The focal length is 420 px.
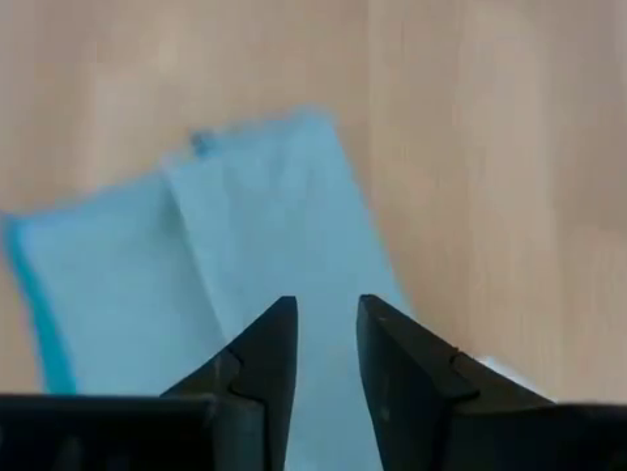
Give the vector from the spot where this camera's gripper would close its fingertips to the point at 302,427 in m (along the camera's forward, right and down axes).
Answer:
(0.071, -0.009, 0.062)

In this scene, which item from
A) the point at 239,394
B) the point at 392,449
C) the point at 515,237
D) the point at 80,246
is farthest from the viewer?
the point at 515,237

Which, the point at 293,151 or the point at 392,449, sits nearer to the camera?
the point at 392,449

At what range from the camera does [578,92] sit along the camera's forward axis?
0.225m

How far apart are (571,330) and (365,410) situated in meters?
0.104

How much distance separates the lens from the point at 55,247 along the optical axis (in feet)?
0.588

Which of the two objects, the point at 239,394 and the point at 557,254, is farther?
the point at 557,254

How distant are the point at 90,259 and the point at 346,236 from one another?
0.115 m

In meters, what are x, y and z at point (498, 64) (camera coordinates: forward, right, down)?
(0.222, 0.094, -0.088)

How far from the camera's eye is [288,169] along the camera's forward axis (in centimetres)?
19.9

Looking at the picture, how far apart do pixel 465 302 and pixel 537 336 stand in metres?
0.037

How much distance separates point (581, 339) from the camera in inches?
7.98

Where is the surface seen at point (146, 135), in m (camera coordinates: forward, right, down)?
(0.194, -0.078, -0.047)

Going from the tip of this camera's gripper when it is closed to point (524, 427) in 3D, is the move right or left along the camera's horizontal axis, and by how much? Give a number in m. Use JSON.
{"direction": "right", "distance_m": 0.017}

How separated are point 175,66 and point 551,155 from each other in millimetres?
191

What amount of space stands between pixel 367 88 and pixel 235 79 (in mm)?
65

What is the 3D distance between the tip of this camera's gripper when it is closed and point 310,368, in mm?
85

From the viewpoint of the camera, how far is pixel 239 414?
40 mm

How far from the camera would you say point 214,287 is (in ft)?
0.610

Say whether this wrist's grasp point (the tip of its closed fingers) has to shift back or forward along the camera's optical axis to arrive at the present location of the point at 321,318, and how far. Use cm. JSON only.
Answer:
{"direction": "forward", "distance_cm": 8.0}

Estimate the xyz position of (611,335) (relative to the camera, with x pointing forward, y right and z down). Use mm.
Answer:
(205, 140, 47)

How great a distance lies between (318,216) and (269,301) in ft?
0.147

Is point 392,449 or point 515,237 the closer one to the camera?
point 392,449

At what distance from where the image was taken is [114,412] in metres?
0.033

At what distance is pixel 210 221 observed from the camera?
0.190m

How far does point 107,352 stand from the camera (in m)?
0.176

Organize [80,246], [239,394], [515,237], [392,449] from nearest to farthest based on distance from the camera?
[239,394]
[392,449]
[80,246]
[515,237]
